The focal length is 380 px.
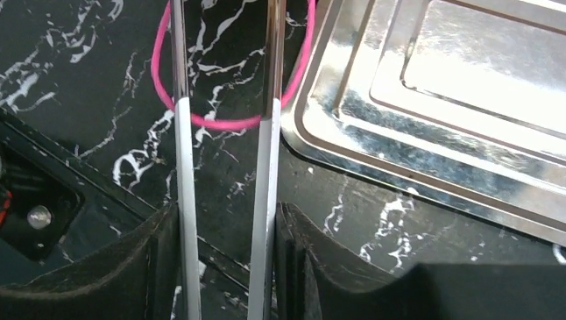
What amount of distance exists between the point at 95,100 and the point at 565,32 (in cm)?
40.7

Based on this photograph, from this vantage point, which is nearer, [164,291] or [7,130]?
[164,291]

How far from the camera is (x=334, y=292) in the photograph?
62mm

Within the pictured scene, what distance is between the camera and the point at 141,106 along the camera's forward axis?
32.7cm

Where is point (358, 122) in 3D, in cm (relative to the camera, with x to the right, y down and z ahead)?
(6.3, -3.1, 32.6)

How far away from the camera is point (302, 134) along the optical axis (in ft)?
1.062

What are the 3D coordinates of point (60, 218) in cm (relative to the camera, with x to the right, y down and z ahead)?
(-19.2, 5.1, 31.0)

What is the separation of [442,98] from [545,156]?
3.65 inches

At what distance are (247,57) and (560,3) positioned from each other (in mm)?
268

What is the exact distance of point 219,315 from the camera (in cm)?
30.4

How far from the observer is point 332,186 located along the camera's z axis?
0.319m

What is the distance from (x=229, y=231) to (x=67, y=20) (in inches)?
9.75

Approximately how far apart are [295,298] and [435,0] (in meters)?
0.324

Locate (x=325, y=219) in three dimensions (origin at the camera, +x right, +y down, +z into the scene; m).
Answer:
(0.034, 0.049, 0.315)

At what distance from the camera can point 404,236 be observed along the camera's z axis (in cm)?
31.4

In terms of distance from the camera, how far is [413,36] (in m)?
0.337

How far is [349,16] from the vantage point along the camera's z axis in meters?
0.339

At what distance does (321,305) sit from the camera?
7.0 centimetres

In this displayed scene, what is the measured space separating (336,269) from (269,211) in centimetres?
5.7

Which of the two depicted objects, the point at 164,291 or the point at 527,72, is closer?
the point at 164,291
